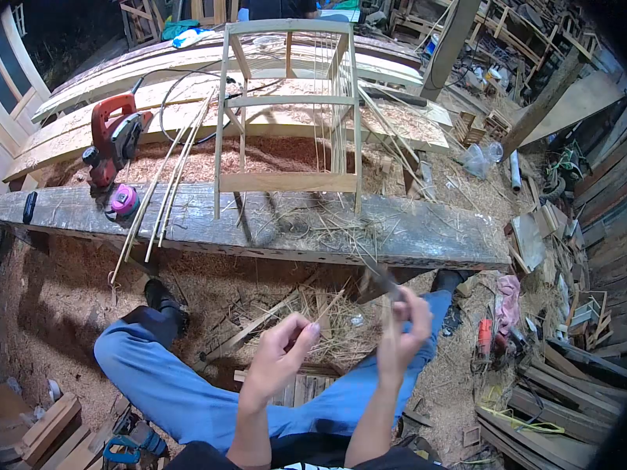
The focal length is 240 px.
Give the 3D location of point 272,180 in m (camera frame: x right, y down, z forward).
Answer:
(-0.058, -0.079, 0.341)

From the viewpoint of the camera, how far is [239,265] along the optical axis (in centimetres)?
84.0

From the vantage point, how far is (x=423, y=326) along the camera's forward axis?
30.2cm

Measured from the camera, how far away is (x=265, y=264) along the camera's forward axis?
0.850 m

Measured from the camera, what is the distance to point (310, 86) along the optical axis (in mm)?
579

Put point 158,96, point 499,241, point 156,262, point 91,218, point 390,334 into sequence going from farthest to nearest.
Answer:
1. point 156,262
2. point 158,96
3. point 499,241
4. point 91,218
5. point 390,334

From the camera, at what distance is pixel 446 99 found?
1687mm

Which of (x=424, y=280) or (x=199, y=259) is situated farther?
(x=424, y=280)

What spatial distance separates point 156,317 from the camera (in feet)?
1.915

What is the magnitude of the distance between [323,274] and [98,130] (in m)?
0.828

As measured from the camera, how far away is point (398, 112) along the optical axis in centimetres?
59.2

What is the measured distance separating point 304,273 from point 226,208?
506 mm

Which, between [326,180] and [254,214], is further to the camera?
[254,214]

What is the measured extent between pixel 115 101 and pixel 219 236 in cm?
44.2

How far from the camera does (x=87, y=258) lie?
2.540 ft

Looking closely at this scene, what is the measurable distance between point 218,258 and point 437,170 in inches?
48.58

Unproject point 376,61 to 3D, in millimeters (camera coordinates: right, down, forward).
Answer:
(245, -634, 694)

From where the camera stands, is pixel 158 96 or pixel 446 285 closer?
pixel 158 96

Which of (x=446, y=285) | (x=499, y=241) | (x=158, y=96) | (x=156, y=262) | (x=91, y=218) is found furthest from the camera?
(x=446, y=285)

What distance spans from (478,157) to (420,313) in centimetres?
134.5

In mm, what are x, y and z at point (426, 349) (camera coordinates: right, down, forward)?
(338, 333, 594)

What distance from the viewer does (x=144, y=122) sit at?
471mm

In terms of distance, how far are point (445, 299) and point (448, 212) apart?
0.493 meters
